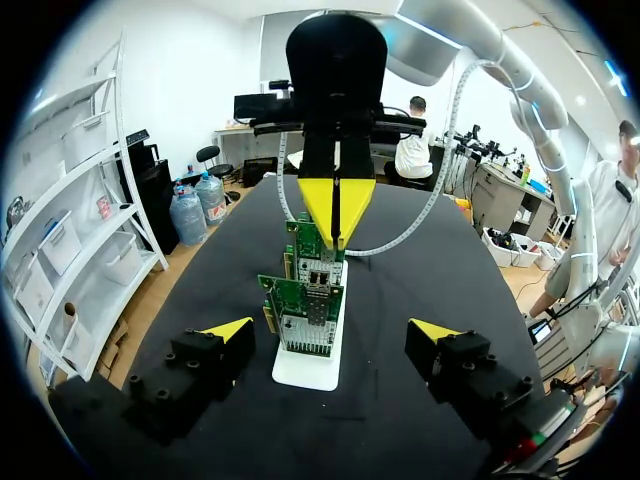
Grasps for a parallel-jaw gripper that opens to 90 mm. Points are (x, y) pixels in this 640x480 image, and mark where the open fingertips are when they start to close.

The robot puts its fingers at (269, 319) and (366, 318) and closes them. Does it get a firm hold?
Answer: No

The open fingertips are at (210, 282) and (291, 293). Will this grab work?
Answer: No

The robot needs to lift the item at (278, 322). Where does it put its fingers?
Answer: [[254, 303], [346, 304]]

